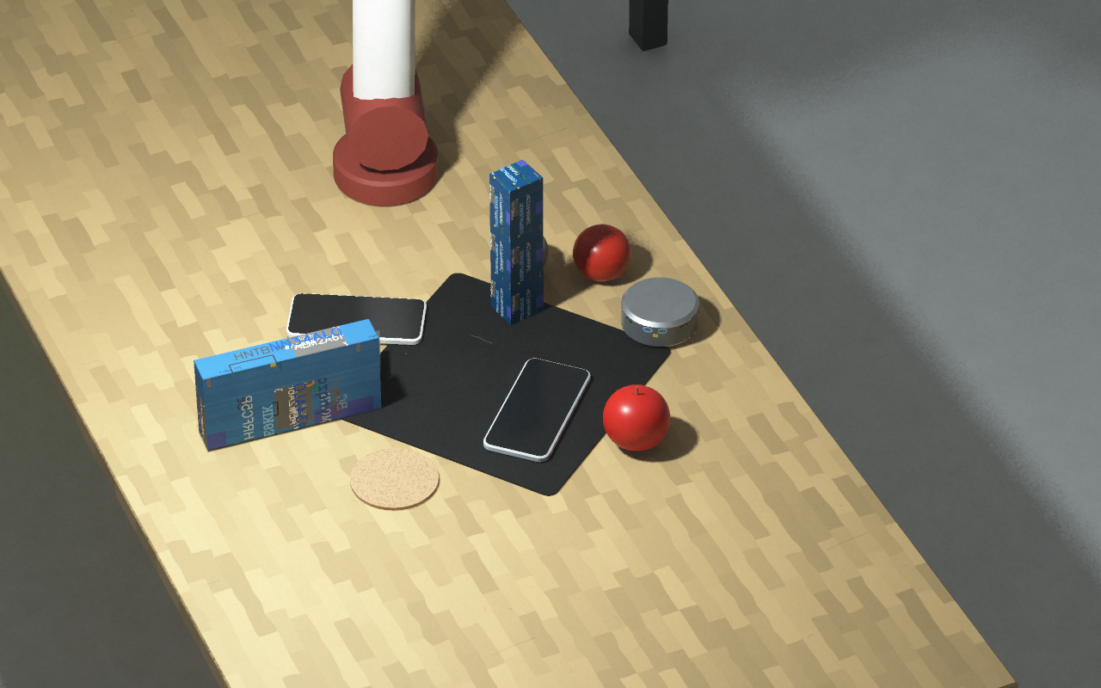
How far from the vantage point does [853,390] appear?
17.781 feet

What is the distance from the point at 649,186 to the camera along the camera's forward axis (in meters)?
5.748

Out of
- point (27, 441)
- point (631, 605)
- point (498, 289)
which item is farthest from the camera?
point (27, 441)

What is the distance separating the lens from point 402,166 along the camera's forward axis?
15.304 feet

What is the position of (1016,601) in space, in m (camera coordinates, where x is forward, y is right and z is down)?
(5.119, 0.575, 0.318)

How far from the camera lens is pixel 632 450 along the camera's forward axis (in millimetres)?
4357

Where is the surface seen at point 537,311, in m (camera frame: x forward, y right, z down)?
(4.540, -0.015, -0.035)

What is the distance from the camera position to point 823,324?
552.2 centimetres

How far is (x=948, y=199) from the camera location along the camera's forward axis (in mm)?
5724

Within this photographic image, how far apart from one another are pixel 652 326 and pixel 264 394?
43.5 cm

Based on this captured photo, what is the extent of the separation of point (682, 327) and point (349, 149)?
44.6 centimetres

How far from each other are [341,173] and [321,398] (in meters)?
0.394

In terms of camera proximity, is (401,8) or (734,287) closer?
(401,8)

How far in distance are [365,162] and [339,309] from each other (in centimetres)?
20.5

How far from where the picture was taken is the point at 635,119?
5.862 meters

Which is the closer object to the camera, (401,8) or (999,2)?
(401,8)

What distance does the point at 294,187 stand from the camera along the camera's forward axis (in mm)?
4717

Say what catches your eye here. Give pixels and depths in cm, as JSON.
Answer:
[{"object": "box", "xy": [516, 242], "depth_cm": 445.7}, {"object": "coaster", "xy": [394, 479], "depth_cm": 433.6}]
